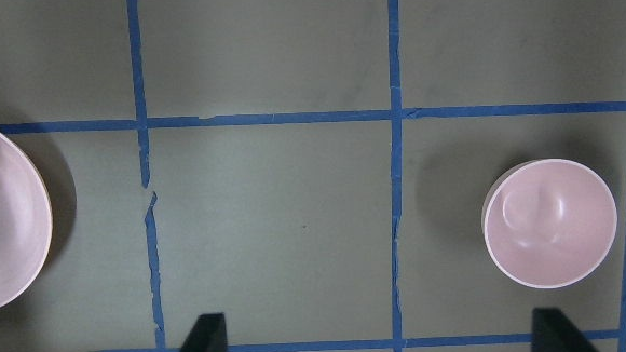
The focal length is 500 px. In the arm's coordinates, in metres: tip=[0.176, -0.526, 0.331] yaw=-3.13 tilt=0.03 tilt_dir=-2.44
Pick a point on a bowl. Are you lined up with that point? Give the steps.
Bowl: pixel (548, 210)
Where the gripper would land: (346, 173)
Offset right in the image ~ 0.199 m
Offset up in the image ~ -0.041 m
Image right, in the arm's axes = (cos(yaw), sin(yaw)) = (cos(-3.13), sin(-3.13)) = (-1.000, -0.012)
Image up, in the arm's axes = (-sin(yaw), cos(yaw)) = (0.012, -1.000)
Move = offset right * image right + offset up * image up = 0.199 * (-1.000, -0.012) + (-0.041) * (0.012, -1.000) = (-0.199, 0.039) m
Goal = tip + move = (0.176, -0.526) + (-0.199, 0.039) = (-0.023, -0.487) m
Distance to move = sqrt((-0.199)**2 + 0.039**2) = 0.203 m
Lined up (within 0.02 m)? 0.203 >= 0.02, so no
